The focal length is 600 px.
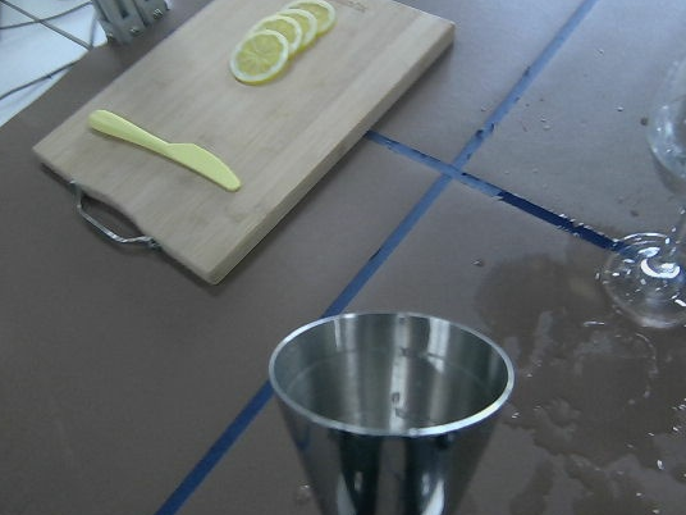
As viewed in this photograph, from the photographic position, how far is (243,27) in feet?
1.917

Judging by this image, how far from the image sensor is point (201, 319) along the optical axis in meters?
0.431

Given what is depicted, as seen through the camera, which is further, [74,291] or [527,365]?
[74,291]

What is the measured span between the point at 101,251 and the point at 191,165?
99mm

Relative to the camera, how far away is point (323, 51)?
54.9 centimetres

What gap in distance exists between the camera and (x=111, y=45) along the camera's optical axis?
0.615 metres

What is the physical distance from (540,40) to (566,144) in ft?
0.422

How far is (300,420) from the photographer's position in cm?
17.4

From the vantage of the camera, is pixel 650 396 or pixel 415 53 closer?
pixel 650 396

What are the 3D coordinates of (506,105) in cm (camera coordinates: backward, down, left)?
(-50.4, -12.9, -13.8)

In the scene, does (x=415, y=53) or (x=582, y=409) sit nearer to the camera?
(x=582, y=409)

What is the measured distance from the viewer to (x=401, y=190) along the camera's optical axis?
1.545 feet

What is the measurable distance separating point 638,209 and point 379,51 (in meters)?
0.259

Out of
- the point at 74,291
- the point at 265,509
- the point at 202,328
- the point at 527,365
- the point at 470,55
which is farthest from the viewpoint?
the point at 470,55

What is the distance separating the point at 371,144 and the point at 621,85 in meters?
0.216

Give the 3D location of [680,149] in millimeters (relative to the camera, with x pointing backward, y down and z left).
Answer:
(-275, -50, -156)

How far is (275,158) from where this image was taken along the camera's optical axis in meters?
0.485

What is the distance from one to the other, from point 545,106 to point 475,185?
102 mm

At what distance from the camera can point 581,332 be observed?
1.273ft

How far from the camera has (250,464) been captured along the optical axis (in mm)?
370

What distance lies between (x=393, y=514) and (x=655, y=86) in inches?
18.02

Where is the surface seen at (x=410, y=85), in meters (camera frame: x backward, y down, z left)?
(-0.530, -0.154, -0.060)

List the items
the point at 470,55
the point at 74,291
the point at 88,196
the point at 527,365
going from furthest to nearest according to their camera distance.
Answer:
the point at 470,55 > the point at 88,196 > the point at 74,291 > the point at 527,365
